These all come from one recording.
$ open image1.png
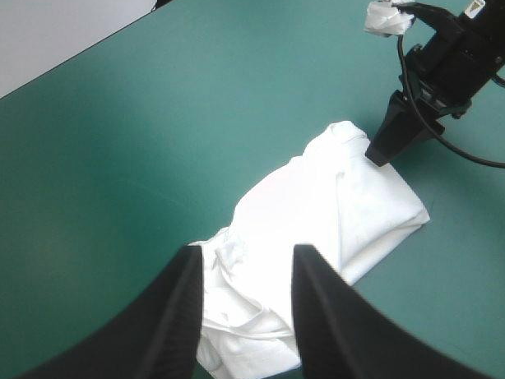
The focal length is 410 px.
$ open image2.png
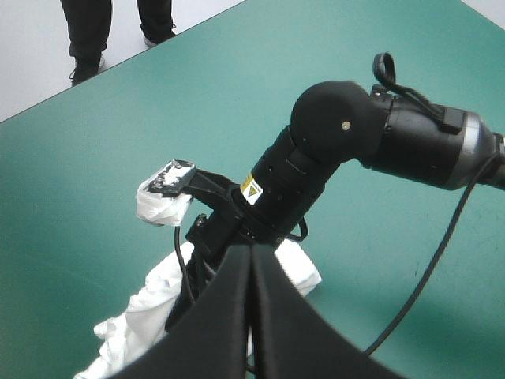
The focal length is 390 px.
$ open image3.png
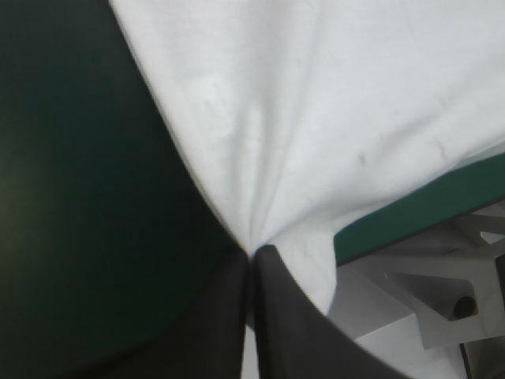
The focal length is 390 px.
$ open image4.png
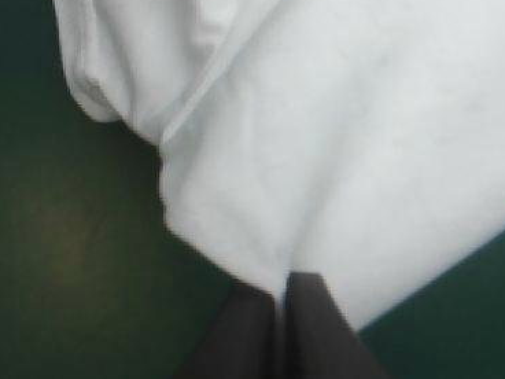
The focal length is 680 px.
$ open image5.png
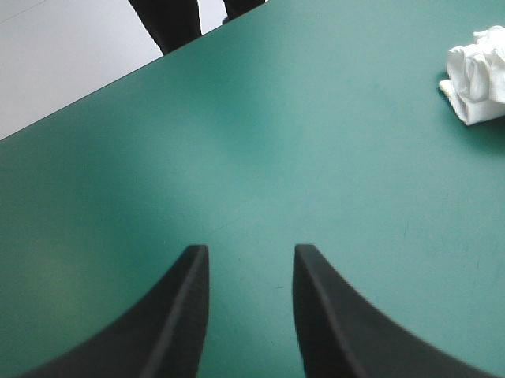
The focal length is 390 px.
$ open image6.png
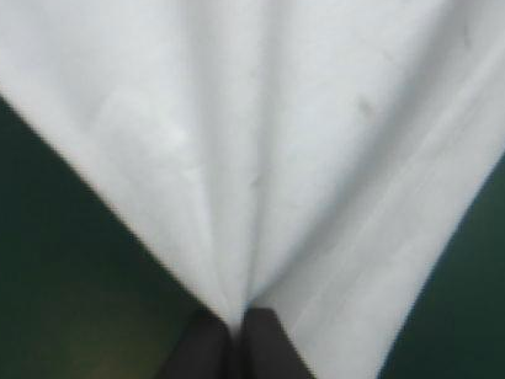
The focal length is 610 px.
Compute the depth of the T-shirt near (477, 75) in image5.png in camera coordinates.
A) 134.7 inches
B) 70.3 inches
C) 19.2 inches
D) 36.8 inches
C) 19.2 inches
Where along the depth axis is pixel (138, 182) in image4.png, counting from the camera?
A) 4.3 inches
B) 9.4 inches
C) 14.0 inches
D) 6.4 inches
B) 9.4 inches
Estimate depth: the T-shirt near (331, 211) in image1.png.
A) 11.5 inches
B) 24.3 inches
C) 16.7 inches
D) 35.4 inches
C) 16.7 inches
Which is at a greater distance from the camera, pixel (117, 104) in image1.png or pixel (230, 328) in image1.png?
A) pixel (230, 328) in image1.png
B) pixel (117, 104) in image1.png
B) pixel (117, 104) in image1.png
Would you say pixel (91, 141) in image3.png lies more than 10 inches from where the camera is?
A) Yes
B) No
B) No
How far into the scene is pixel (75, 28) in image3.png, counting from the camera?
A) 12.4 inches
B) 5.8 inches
B) 5.8 inches
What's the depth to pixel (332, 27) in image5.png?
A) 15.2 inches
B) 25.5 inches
B) 25.5 inches
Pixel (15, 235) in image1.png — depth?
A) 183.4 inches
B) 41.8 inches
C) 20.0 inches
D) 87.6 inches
C) 20.0 inches
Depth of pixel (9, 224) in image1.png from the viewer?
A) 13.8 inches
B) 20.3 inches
B) 20.3 inches
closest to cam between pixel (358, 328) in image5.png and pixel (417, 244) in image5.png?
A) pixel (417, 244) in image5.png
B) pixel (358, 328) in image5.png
B) pixel (358, 328) in image5.png
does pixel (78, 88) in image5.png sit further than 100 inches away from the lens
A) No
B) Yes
A) No
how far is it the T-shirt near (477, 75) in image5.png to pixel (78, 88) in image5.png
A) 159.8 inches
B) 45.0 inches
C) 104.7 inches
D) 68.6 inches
D) 68.6 inches
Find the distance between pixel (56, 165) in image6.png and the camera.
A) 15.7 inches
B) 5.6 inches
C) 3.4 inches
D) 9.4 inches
D) 9.4 inches
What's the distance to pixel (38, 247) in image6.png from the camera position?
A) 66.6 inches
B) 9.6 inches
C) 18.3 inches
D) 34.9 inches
B) 9.6 inches
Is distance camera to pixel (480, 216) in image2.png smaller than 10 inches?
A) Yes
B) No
B) No
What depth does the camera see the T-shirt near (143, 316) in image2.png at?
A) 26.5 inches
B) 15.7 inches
B) 15.7 inches
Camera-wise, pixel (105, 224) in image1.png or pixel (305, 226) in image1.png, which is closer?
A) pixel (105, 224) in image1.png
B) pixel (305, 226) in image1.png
B) pixel (305, 226) in image1.png
